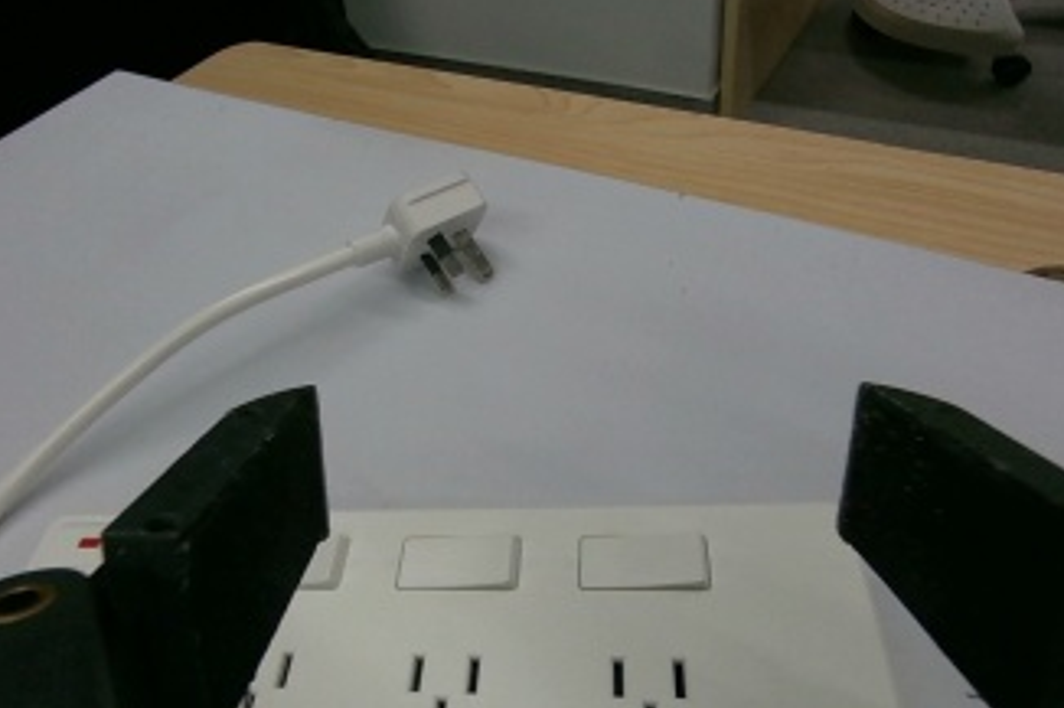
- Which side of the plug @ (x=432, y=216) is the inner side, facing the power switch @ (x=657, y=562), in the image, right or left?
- Right
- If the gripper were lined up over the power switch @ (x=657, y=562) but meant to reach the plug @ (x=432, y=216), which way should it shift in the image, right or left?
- Left
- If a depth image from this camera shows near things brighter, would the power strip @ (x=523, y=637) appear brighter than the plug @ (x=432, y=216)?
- Yes
